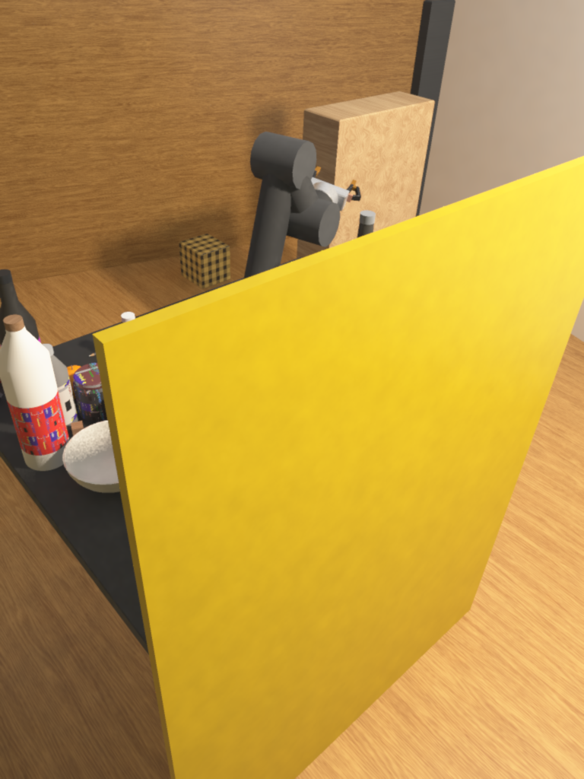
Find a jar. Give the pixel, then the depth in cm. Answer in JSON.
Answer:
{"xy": [90, 393], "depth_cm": 128.1}

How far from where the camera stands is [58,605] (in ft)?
6.602

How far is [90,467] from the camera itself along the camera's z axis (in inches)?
47.94

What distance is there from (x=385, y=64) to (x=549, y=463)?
266.8cm

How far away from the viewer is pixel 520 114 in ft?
11.228

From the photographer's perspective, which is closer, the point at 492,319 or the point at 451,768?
the point at 492,319

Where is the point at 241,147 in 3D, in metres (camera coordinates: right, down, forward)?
(-0.302, -1.446, 3.784)

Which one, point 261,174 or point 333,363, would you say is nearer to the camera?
point 333,363

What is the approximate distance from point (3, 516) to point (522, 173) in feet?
10.153

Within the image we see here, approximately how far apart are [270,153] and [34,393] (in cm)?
66.1

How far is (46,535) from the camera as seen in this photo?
222.6 cm

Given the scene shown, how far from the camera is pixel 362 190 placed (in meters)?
2.122

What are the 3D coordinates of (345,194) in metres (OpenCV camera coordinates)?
(0.124, -0.452, 1.469)

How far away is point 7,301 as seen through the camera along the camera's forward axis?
123.1 cm

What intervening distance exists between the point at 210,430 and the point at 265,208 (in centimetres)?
74.4

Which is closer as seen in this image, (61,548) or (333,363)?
(333,363)

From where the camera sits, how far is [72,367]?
136.1cm

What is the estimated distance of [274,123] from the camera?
379.2cm
